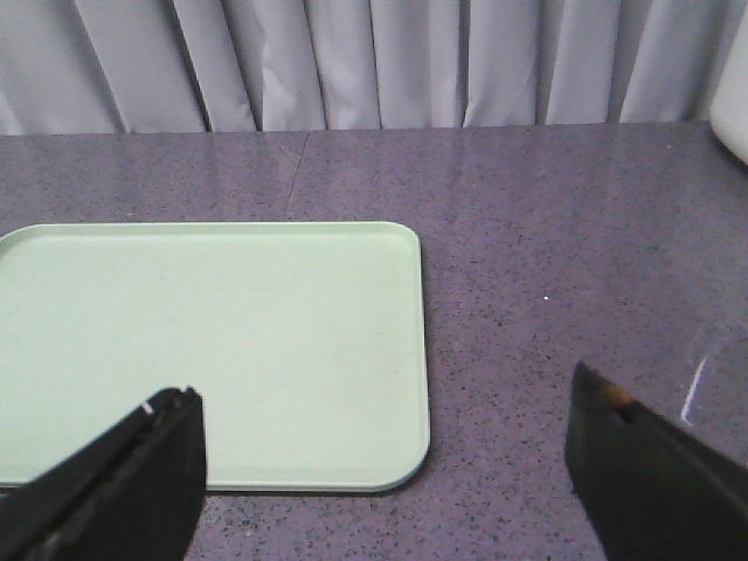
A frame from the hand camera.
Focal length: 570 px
### How far must the end effector move forward until its tips are level with the tray at [289, 321] in mm? Answer in JSON.
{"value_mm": 290}

### Is the tray at [289, 321] right of the gripper or left of it? Answer in JSON.
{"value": "left"}

